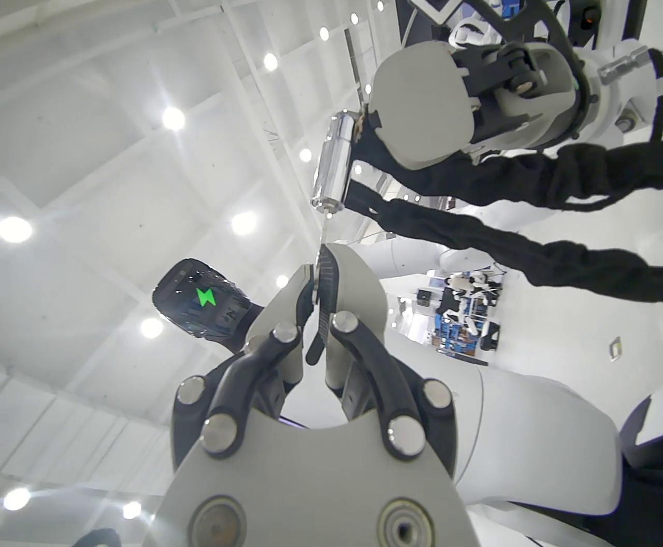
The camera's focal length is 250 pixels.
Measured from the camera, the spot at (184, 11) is 2617 mm away.
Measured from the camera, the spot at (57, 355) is 2519 mm away.
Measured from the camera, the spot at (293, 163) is 4232 mm away.
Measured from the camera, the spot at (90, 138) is 2341 mm away.
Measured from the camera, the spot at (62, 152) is 2216 mm away.
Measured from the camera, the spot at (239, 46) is 3192 mm away.
